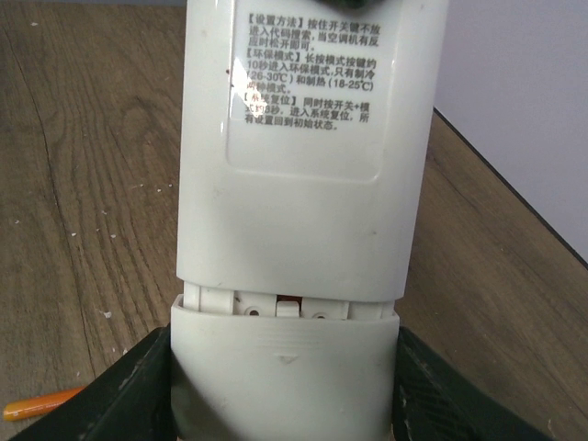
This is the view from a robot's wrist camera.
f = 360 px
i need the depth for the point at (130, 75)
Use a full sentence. As far as I can tell, the point at (130, 75) is 42.0 cm from the camera.
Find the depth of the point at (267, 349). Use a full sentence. The camera is separated from the point at (267, 349) by 8.0 cm.
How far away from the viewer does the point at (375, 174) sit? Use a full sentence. As far as I can tell, the point at (375, 174) is 7.7 cm from the camera.
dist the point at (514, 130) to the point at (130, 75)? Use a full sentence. The estimated distance from the point at (130, 75) to the point at (514, 130) is 51.7 cm.
